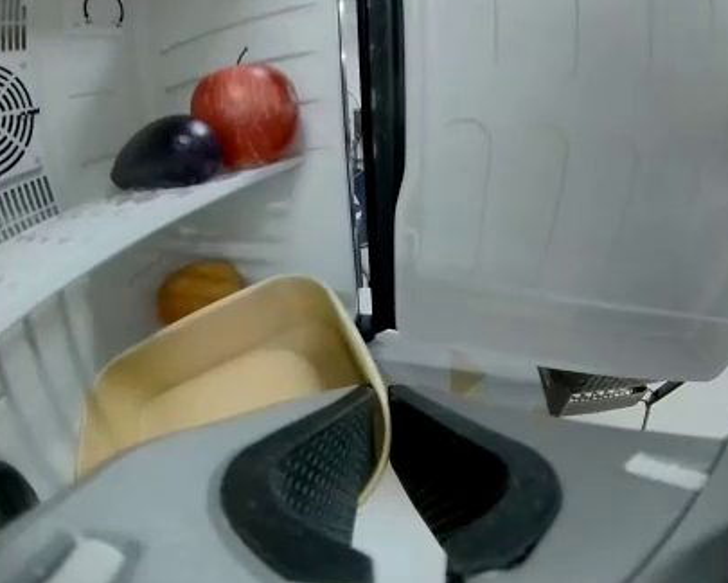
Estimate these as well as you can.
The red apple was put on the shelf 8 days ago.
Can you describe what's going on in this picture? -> A gripper with black fingertips is holding a pale yellow container by its rim inside what looks like an open refrigerator. On a white shelf there is a red apple beside a dark purple, glossy item, and a round orange-yellow item sits below the shelf.
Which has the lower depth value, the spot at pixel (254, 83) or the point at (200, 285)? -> the spot at pixel (254, 83)
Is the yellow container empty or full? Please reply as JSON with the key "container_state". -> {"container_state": "empty"}
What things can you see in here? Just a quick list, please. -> Apple, dark purple item, orange-yellow item, yellow container, shelf, gripper
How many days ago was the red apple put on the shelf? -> The red apple was put on the shelf 8 days ago.
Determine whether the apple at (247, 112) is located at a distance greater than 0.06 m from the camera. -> yes
